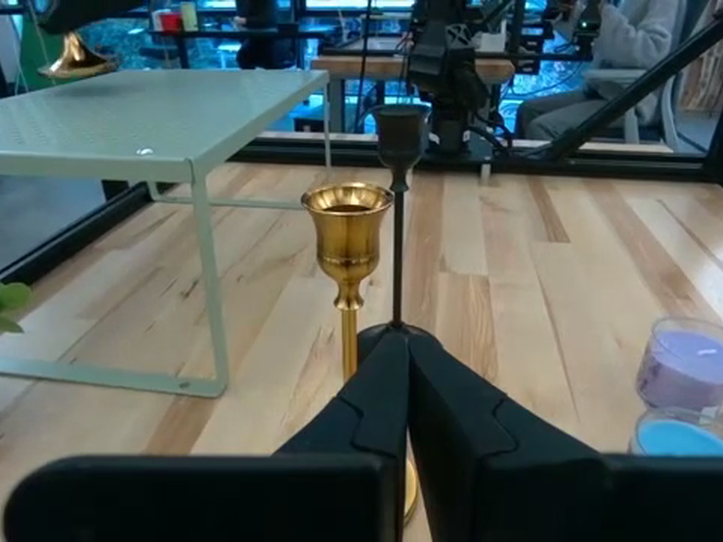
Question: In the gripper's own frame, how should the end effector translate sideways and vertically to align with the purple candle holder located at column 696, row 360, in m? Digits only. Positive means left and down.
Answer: [-0.189, 0.091]

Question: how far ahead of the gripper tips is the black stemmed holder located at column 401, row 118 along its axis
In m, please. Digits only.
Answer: 0.180

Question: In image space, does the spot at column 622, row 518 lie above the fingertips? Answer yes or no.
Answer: No

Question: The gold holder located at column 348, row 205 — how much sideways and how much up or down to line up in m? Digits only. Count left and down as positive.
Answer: [0.016, -0.017]

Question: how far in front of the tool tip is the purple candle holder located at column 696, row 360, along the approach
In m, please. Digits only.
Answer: 0.159

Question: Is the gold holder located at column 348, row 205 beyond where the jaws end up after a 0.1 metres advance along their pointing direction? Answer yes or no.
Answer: No

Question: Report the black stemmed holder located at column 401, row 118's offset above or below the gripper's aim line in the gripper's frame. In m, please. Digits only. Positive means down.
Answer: -0.046

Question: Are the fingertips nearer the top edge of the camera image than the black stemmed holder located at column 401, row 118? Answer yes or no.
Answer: No

